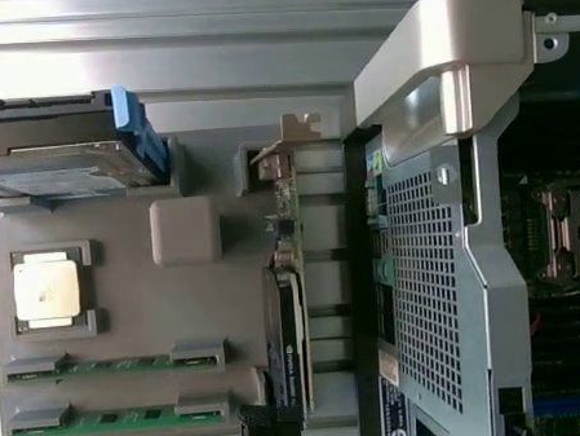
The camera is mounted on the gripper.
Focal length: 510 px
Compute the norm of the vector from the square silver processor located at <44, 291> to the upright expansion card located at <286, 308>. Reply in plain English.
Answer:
They're about 166 millimeters apart.
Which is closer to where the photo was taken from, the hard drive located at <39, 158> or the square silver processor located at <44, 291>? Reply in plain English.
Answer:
The hard drive is closest.
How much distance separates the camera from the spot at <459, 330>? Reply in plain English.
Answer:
Looks like 226 millimeters.
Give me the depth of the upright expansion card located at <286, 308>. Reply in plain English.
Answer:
It's about 281 millimeters away.
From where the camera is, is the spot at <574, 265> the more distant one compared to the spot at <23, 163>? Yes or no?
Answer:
Yes
